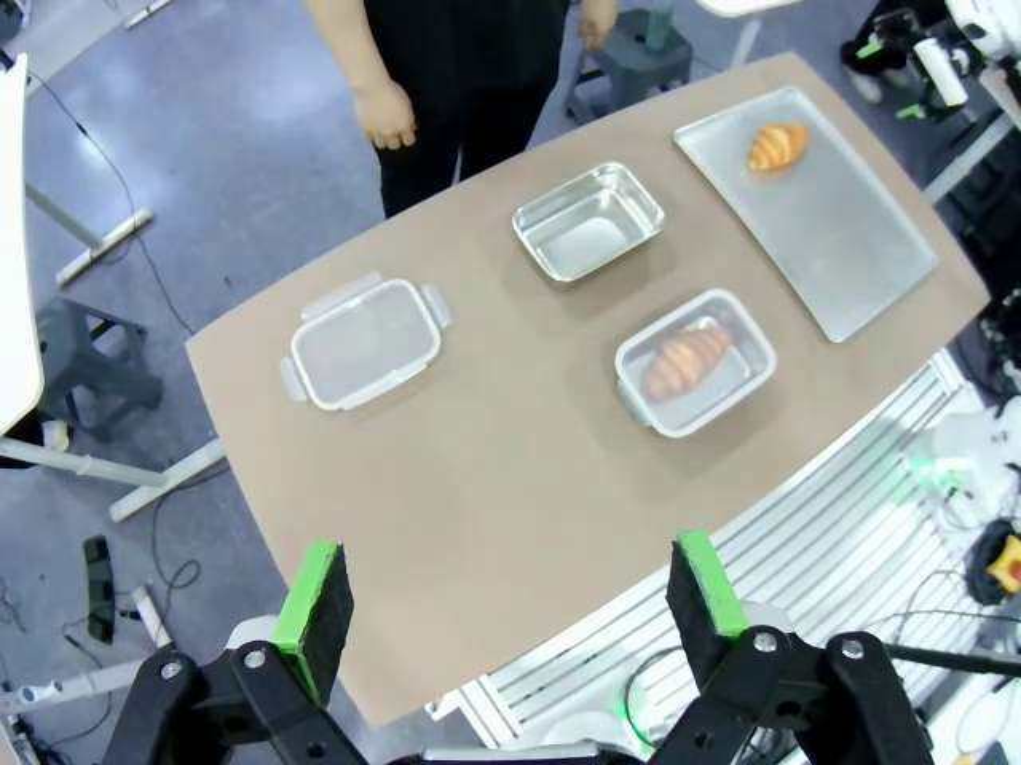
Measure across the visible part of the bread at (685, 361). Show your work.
Physical span ≈ 6.6 cm
Edges: (672, 338), (699, 383)
Span in pixels = √((699 − 672)² + (383 − 338)²) = 52 px
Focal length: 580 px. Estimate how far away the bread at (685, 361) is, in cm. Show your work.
Distance from the camera = focal length × physical span / span in pixels = 580 × 6.6 / 52 = 73.6 cm
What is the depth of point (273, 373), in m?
0.743
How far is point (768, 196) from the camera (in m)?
0.803
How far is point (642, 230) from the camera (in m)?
0.776
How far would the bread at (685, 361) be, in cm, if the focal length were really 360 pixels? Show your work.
Distance from the camera = focal length × physical span / span in pixels = 360 × 6.6 / 52 = 45.7 cm
